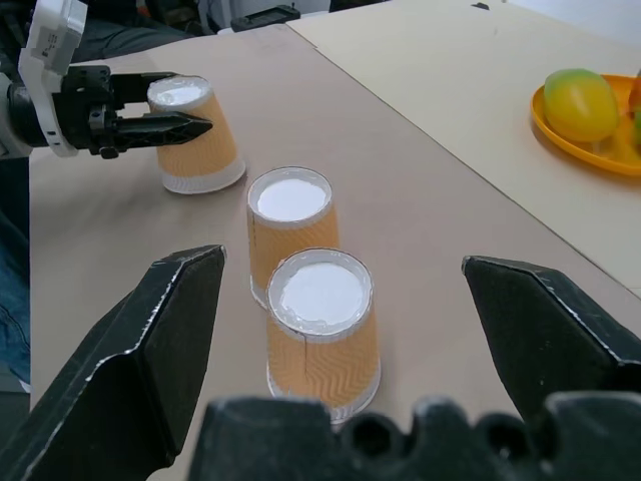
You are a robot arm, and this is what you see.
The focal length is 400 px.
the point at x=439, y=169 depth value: 396 mm.
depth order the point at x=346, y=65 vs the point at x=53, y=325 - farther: The point at x=346, y=65.
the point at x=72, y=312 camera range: 291 mm.
